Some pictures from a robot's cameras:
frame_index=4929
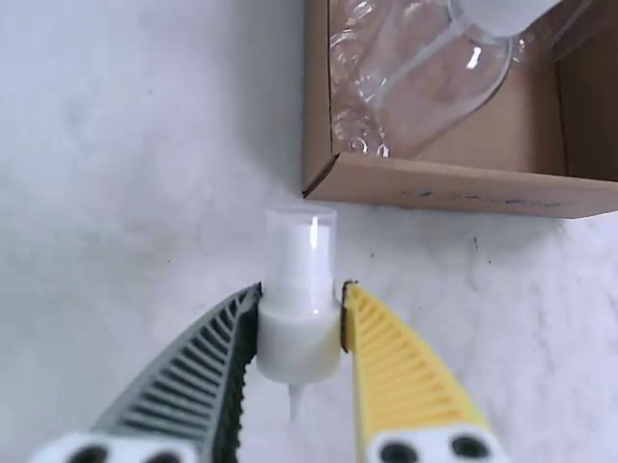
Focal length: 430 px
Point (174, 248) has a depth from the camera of 21 cm.
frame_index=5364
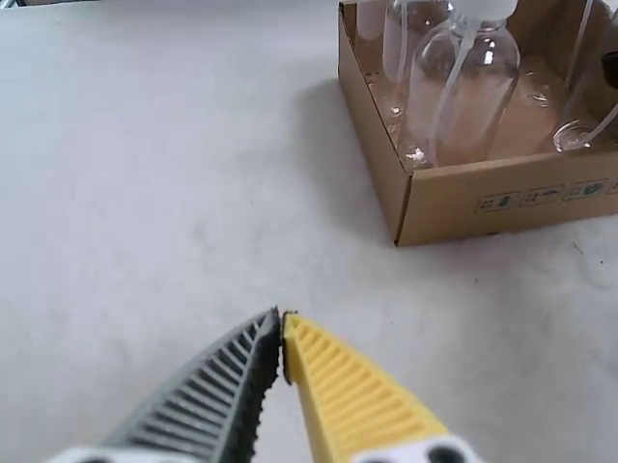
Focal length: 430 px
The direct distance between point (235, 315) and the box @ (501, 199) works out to 17 cm.
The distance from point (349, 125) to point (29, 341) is 26 cm.
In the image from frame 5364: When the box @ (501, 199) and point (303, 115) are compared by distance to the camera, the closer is the box @ (501, 199).
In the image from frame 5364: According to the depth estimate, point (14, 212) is 31 cm from the camera.
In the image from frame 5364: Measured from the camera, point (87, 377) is 23 cm away.
